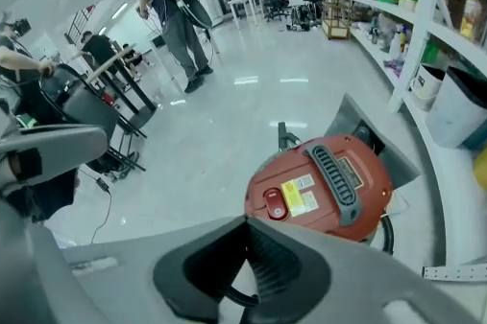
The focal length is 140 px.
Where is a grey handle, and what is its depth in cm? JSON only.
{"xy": [346, 197], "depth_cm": 16.9}
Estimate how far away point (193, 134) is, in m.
1.072
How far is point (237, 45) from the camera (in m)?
2.193
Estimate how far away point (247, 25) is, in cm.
332.1
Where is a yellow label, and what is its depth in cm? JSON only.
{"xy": [292, 197], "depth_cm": 22.5}
